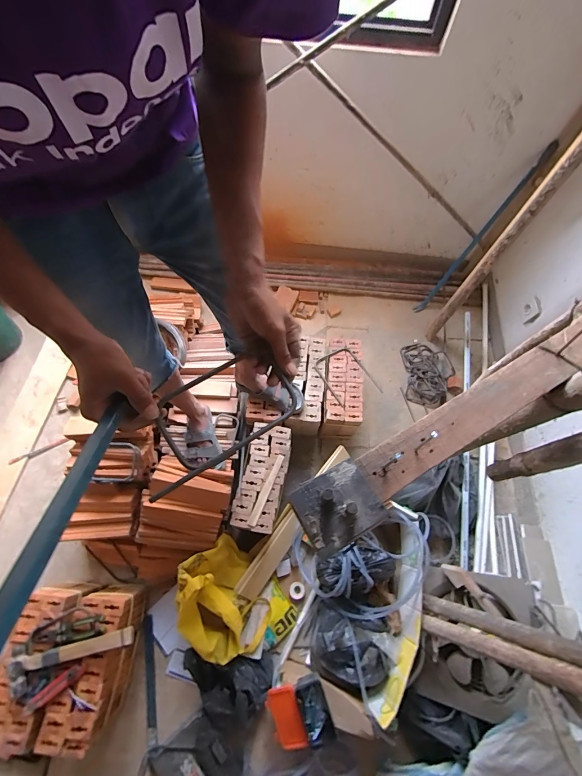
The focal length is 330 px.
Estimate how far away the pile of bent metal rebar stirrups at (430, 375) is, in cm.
152.7
